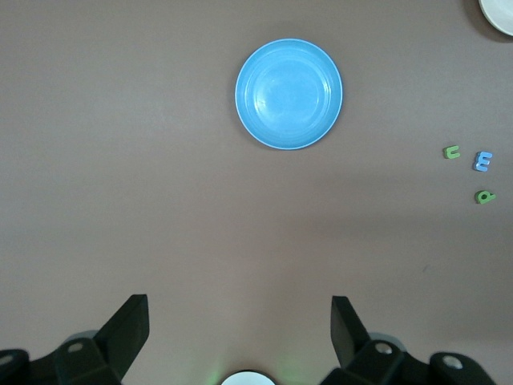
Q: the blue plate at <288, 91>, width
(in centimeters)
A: About 20.0 centimeters
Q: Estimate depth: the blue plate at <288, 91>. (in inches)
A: About 23.5 inches
